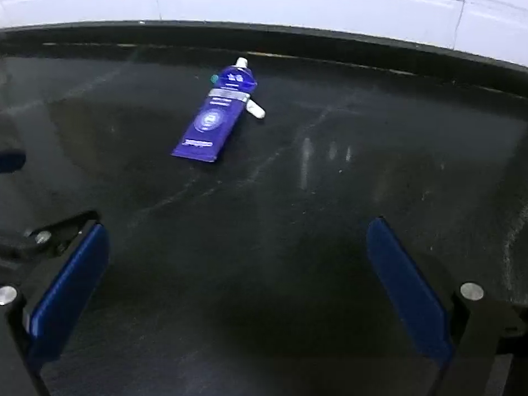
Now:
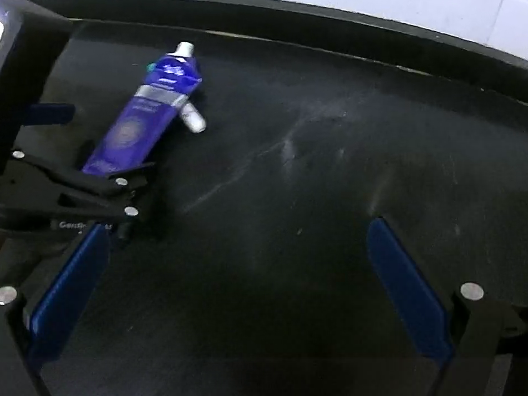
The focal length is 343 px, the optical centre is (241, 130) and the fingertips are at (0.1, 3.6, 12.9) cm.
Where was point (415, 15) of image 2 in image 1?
[400, 32]
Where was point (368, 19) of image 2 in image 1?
[366, 37]
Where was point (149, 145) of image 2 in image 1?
[229, 129]
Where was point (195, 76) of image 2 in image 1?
[252, 81]
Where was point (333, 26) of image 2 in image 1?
[340, 44]
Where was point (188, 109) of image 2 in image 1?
[250, 104]
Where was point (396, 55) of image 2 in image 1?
[388, 62]
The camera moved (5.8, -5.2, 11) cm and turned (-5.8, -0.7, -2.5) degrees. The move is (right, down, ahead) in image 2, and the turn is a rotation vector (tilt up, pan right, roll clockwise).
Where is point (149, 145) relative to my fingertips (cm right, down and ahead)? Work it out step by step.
Same point in image 1: (229, 129)
Lens distortion: small
Corrected for the turn = (229, 129) rotated by (5.8, 0.7, 2.5) degrees = (234, 94)
Parallax in x = 234 - 149 = 85 px
Pixels from centre = 234 - 241 = -7 px
Depth = (focal length * move right - pixels from centre * move ahead) / parallax = (343 * 5.8 - (-7) * 11) / 85 = (1989.4 - (-77)) / 85 = 2066.4 / 85 = 24.3 cm
Right of the camera ≈ -6.7 cm
Down from the camera ≈ 1.1 cm
Offset = (right, down, depth) - fingertips = (-6.7, 1.1, 24.3) - (0.1, 3.6, 12.9) = (-6.8, -2.5, 11.4) cm
Between the fingers? no
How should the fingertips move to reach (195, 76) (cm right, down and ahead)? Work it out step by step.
Same point in image 1: (252, 81)
Lens distortion: small
Corrected for the turn = (252, 81) rotated by (5.8, 0.7, 2.5) degrees = (259, 46)
Parallax in x = 259 - 195 = 64 px
Pixels from centre = 259 - 241 = 18 px
Depth = (focal length * move right - pixels from centre * move ahead) / parallax = (343 * 5.8 - 18 * 11) / 64 = (1989.4 - 198) / 64 = 1791.4 / 64 = 28.0 cm
Right of the camera = (x - centre x) * depth / focal length = (195 - 241) * 28.0 / 343 = -3.8 cm
Down from the camera = (y - centre y) * depth / focal length = (76 - 130) * 28.0 / 343 = -4.4 cm
Offset = (right, down, depth) - fingertips = (-3.8, -4.4, 28.0) - (0.1, 3.6, 12.9) = (-3.9, -8.0, 15.1) cm
Between the fingers? no
